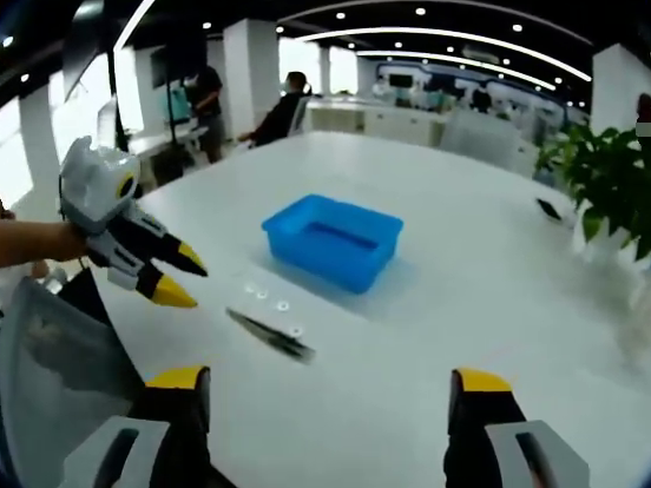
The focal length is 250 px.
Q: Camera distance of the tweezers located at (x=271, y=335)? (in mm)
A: Somewhere near 258 mm.
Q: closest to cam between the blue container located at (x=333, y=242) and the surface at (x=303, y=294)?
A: the surface at (x=303, y=294)
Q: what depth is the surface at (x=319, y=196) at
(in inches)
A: The surface at (x=319, y=196) sits about 16.1 in away.
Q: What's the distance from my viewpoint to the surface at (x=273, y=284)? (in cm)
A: Its depth is about 32.3 cm.
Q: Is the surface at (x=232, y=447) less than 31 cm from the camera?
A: yes
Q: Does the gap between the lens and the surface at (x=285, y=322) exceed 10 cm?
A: yes
